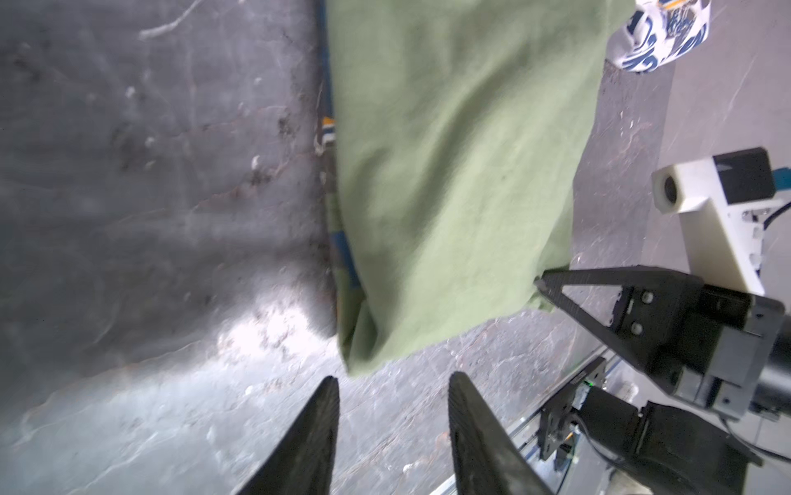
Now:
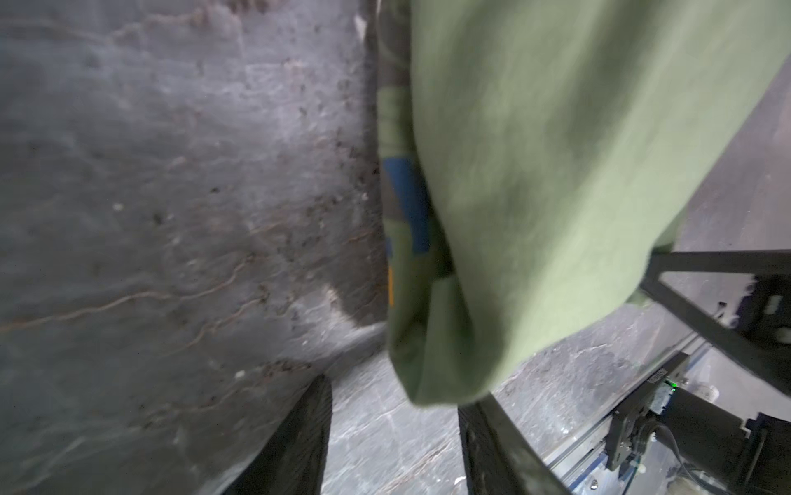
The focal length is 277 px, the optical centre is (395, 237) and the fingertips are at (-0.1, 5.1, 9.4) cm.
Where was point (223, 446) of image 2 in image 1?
[237, 438]
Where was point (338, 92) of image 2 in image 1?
[311, 214]
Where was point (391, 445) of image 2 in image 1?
[351, 439]
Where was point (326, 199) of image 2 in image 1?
[304, 275]
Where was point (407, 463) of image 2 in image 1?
[363, 452]
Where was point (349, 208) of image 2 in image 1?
[319, 278]
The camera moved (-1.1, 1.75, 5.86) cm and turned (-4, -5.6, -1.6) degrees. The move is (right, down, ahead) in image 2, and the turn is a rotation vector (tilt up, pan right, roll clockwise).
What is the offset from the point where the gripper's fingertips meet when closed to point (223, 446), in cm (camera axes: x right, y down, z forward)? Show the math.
In image 1: (237, 438)
Lens distortion: small
Corrected for the turn = (237, 438) rotated by (4, 5.6, 1.6) degrees = (272, 398)
Parallax in x = 272 − 223 = 49 px
Pixels from centre = 272 − 395 = -123 px
Depth = (focal length × move right − pixels from centre × move ahead) / parallax = (277 × (-1.1) − (-123) × 5.86) / 49 = (-304.7 − (-720.78)) / 49 = 416.08 / 49 = 8.5 cm
Right of the camera ≈ -5.3 cm
Down from the camera ≈ 6.0 cm
Offset = (right, down, depth) − fingertips = (-5.3, 6.0, 8.5) − (-0.1, 5.1, 9.4) = (-5.2, 0.9, -0.9) cm
Between the fingers? no
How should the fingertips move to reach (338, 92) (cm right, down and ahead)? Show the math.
In image 1: (311, 214)
Lens distortion: small
Corrected for the turn = (311, 214) rotated by (4, 5.6, 1.6) degrees = (340, 193)
Parallax in y = 193 − 92 = 101 px
Pixels from centre = 193 − 237 = -44 px
Depth = (focal length × move down − pixels from centre × move ahead) / parallax = (277 × 1.75 − (-44) × 5.86) / 101 = (484.75 − (-257.84)) / 101 = 742.59 / 101 = 7.4 cm
Right of the camera ≈ -1.5 cm
Down from the camera ≈ -3.6 cm
Offset = (right, down, depth) − fingertips = (-1.5, -3.6, 7.4) − (-0.1, 5.1, 9.4) = (-1.4, -8.7, -2.0) cm
Between the fingers? no
